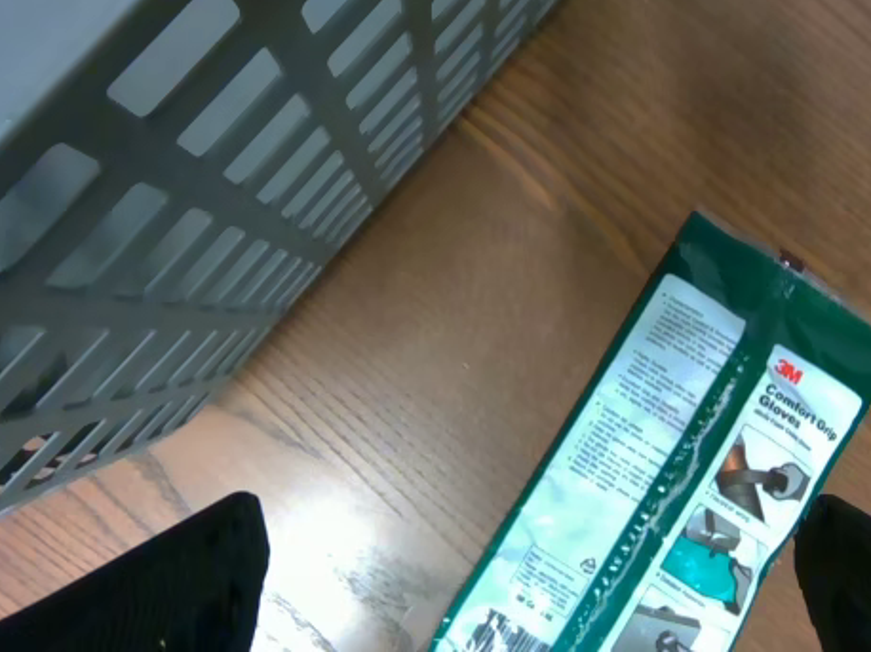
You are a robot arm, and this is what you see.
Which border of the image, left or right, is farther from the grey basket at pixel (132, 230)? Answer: right
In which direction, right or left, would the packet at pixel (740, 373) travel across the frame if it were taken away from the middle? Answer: right
